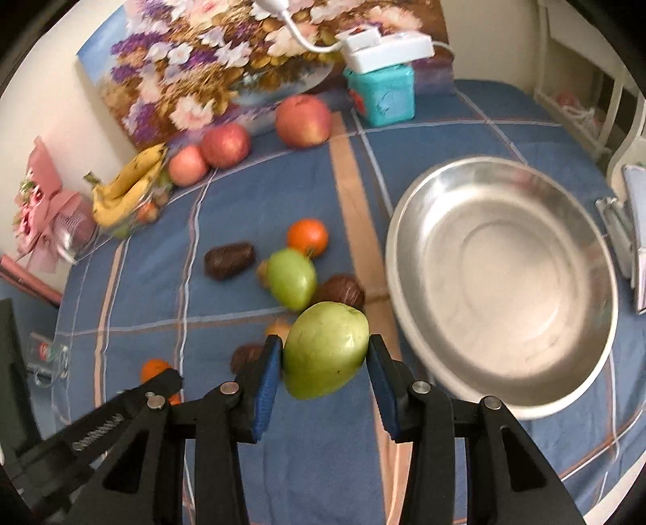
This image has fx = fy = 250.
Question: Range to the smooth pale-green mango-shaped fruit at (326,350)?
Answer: The smooth pale-green mango-shaped fruit at (326,350) lies at roughly 10.7 cm from the camera.

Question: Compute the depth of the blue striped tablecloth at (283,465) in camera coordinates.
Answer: From where the picture was taken, the blue striped tablecloth at (283,465) is about 15.6 cm away.

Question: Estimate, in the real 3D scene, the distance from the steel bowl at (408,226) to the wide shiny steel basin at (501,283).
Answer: The segment joining the steel bowl at (408,226) and the wide shiny steel basin at (501,283) has a length of 9.5 cm.

